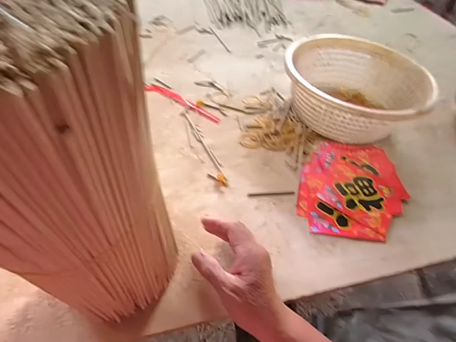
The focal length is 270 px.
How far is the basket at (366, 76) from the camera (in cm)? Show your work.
Opposite edges: (291, 90), (439, 90)
Physical size ≈ 29.9 cm
Size in the image = 439 − 291 = 148 px
Depth = focal length × physical size ÷ size in the image = 270 × 29.9 ÷ 148 = 54.5 cm
